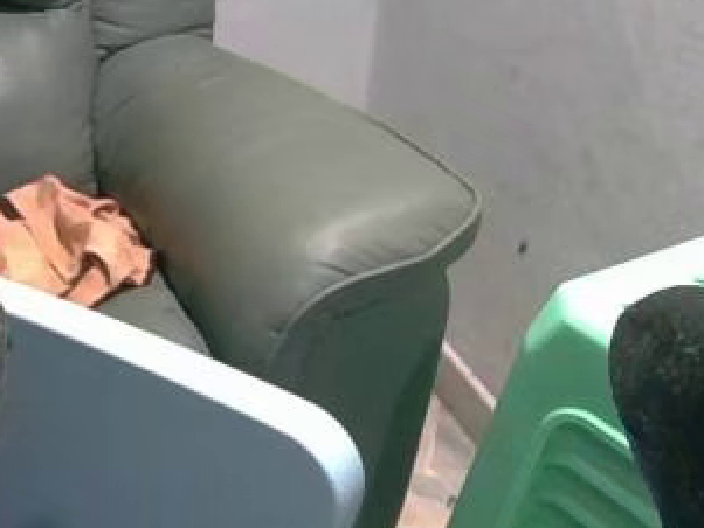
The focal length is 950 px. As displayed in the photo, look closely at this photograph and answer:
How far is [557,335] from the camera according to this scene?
65.4cm

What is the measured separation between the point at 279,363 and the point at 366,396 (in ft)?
0.370

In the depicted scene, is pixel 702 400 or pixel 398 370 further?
pixel 398 370

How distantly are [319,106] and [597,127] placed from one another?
35.6cm

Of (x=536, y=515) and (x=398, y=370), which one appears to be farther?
(x=398, y=370)

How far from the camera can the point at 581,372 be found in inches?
25.31

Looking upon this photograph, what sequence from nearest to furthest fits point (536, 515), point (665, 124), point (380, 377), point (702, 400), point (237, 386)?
point (702, 400) → point (237, 386) → point (536, 515) → point (380, 377) → point (665, 124)

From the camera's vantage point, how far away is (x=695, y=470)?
8.8cm

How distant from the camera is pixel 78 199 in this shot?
99.4 centimetres

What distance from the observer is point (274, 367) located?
772 millimetres

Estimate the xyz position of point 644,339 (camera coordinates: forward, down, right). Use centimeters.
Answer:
(9.9, 0.8, 2.9)

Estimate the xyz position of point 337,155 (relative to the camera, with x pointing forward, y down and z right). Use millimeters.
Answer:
(879, -100, -15)

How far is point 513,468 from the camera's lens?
699mm

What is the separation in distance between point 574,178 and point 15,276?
66.8 centimetres

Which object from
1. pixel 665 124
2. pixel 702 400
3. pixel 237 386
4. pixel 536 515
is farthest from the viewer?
pixel 665 124

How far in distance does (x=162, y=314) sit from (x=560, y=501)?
1.214 feet

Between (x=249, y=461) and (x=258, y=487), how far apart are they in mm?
12

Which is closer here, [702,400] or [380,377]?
[702,400]

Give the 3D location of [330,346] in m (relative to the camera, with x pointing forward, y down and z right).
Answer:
(0.797, 0.069, -0.020)

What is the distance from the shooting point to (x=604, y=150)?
1.131 metres

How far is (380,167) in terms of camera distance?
866mm

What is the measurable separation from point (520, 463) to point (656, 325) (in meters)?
0.616

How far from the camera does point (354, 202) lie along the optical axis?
32.53 inches
